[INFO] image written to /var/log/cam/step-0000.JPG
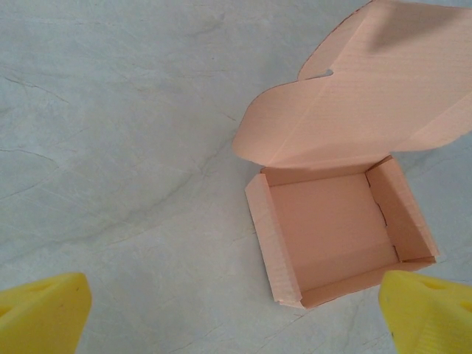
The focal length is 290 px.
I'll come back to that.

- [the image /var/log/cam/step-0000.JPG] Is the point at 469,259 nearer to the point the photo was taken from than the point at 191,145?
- No.
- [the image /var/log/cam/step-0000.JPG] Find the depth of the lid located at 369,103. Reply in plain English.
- I'd estimate 18.7 centimeters.
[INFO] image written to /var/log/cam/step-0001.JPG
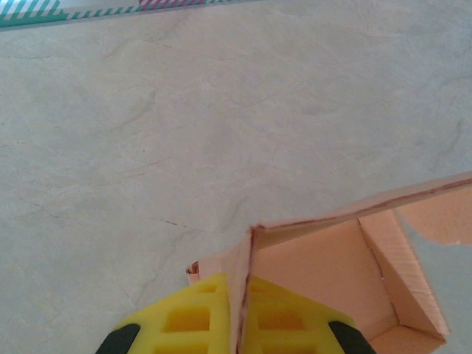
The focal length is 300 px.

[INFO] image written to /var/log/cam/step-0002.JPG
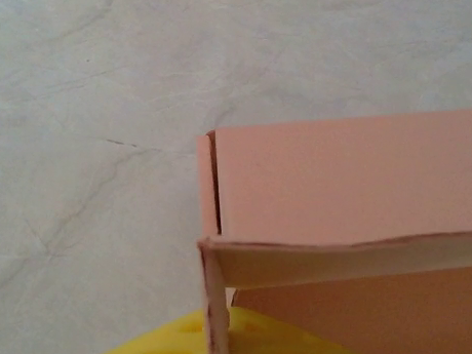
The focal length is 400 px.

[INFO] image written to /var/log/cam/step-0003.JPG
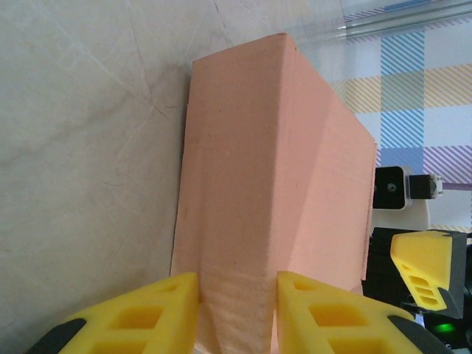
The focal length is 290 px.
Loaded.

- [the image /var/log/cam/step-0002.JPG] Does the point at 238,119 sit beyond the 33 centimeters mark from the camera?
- No.
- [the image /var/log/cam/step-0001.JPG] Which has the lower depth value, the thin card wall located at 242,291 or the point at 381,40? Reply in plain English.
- Pretty sure it's the thin card wall located at 242,291.
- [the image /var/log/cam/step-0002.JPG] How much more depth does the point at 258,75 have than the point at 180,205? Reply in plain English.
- The point at 258,75 is 5.4 centimeters farther back.
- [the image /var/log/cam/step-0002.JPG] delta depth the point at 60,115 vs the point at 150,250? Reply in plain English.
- The point at 60,115 is farther by 4.6 centimeters.
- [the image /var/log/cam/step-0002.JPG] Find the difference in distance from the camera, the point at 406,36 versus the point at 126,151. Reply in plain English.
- by 6.0 centimeters
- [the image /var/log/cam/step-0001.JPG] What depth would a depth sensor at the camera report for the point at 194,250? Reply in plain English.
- I'd say 23.9 centimeters.
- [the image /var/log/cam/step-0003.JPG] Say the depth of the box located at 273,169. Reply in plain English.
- Looks like 8.5 centimeters.
